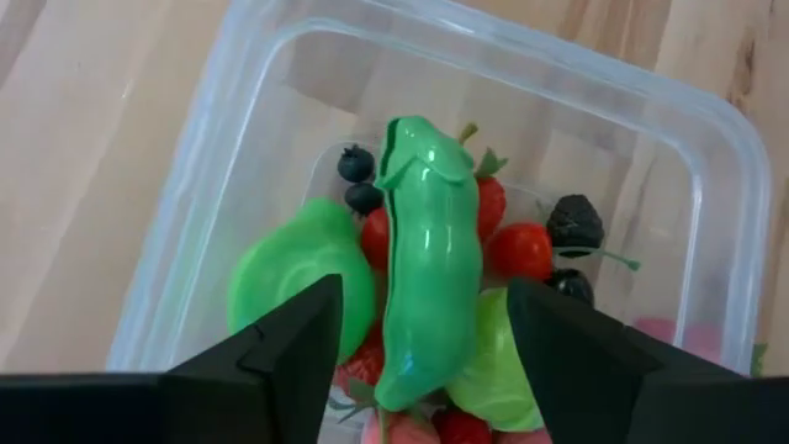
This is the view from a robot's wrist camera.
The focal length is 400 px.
In pixel coordinates, is x of the tupperware at (324, 67) minus x of the red toy strawberry at (450, 424) negative or positive?
negative
After a horizontal mirror of the image, is the red toy strawberry at (450, 424) found to the left or right of the tupperware at (324, 67)?
left
Subtracting the camera distance of the tupperware at (324, 67) from that of the long green pod at (425, 180), is the result negative or positive?
negative
If you read the image row by row starting at the top edge, which of the tupperware at (324, 67) or the long green pod at (425, 180) comes up first?
the tupperware
Which fits the blank to make this false, closer to or farther from: 'the tupperware at (324, 67) is ___ the camera than the long green pod at (425, 180)'?
closer to
